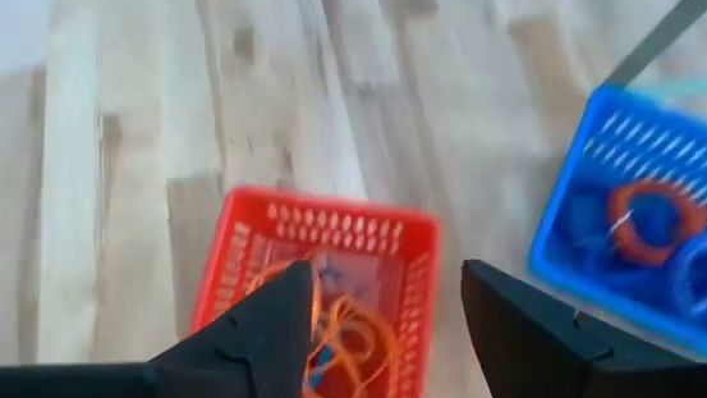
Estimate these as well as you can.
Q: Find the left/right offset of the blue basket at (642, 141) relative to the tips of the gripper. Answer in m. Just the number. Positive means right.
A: +0.157
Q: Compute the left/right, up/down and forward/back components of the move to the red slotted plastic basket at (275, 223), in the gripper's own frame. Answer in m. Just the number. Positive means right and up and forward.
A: (-0.056, -0.038, +0.121)
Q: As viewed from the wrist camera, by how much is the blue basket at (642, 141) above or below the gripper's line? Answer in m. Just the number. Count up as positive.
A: +0.005
